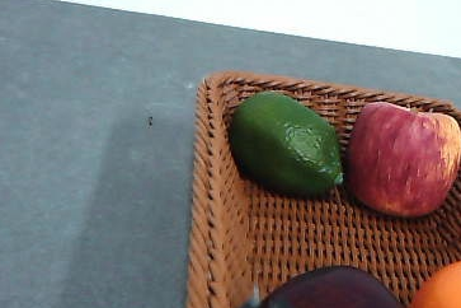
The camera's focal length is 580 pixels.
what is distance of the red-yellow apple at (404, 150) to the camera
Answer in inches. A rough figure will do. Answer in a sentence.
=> The range from the camera to the red-yellow apple at (404, 150) is 13 in.
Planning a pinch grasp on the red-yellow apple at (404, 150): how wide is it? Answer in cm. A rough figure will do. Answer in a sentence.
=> The real-world width of the red-yellow apple at (404, 150) is close to 7 cm.
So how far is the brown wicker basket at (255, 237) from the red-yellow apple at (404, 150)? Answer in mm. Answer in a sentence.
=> The brown wicker basket at (255, 237) and the red-yellow apple at (404, 150) are 101 mm apart.
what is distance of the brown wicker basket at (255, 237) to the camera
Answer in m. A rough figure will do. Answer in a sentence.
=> The brown wicker basket at (255, 237) lies at roughly 0.34 m from the camera.
